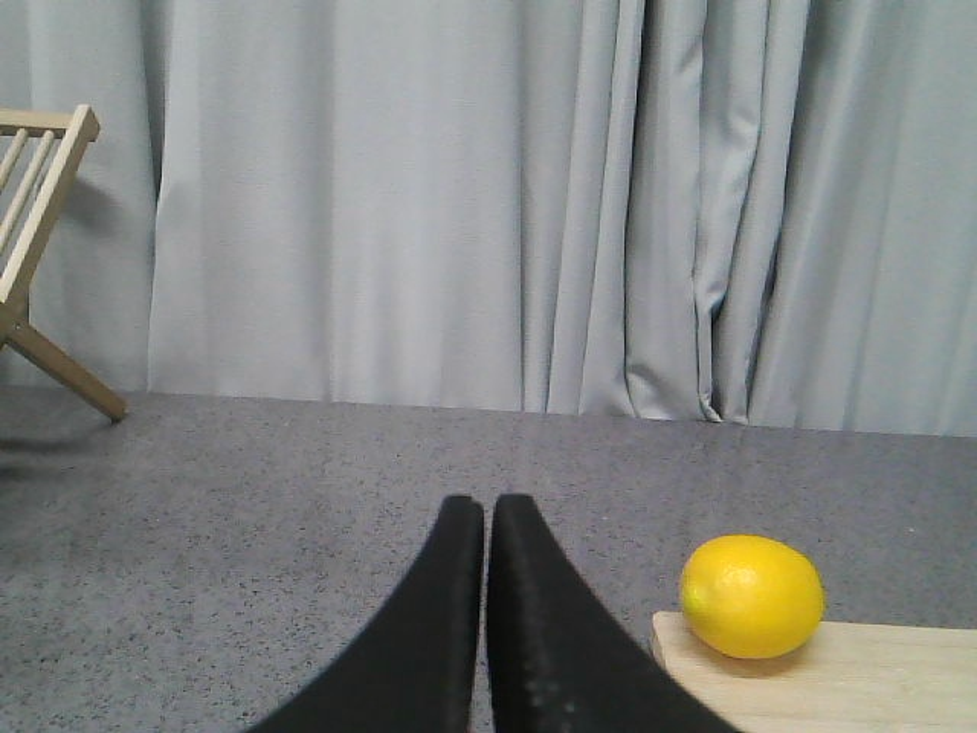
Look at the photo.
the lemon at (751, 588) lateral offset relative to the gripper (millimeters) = 142 right
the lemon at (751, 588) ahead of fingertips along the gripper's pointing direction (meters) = 0.23
